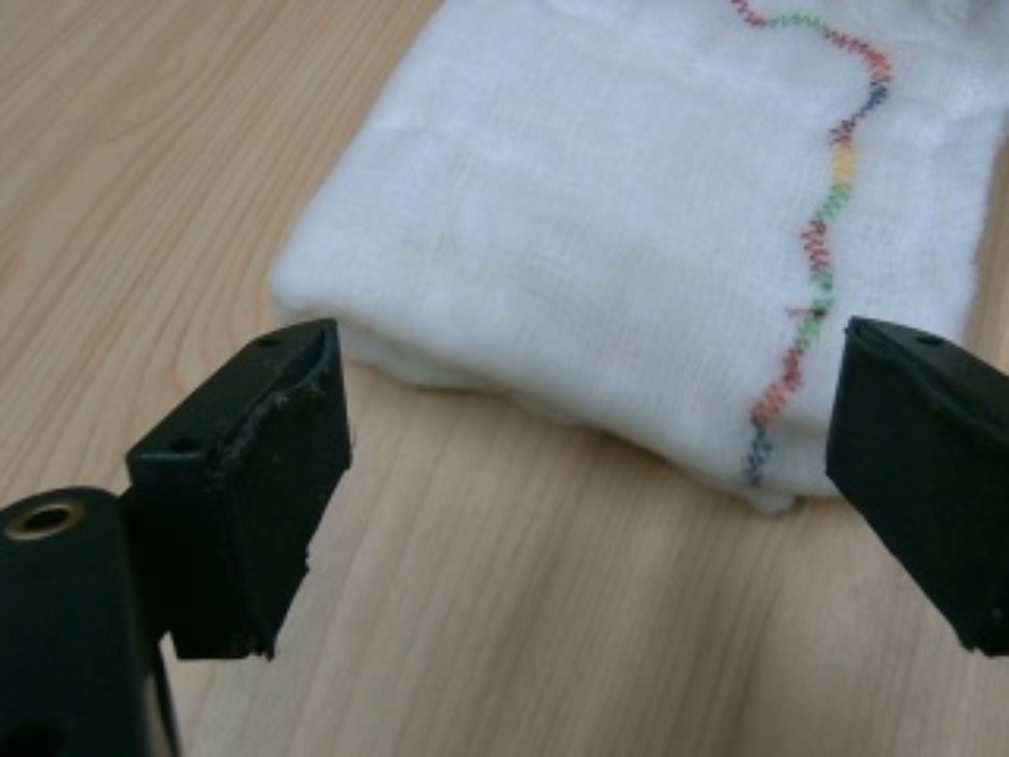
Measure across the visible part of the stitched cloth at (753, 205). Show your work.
True size ≈ 13.6 cm
Edge pixels: (395, 76), (973, 285)
Apparent size = √((973 − 395)² + (285 − 76)²) = 615 px
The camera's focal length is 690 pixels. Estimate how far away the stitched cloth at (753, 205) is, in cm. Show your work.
Depth = focal length × true size / apparent size = 690 × 13.6 / 615 = 15.3 cm
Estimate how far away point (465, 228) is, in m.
0.148
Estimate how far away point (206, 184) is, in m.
0.197
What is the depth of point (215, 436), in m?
0.070
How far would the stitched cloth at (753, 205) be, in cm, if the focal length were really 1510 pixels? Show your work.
Depth = focal length × true size / apparent size = 1510 × 13.6 / 615 = 33.4 cm
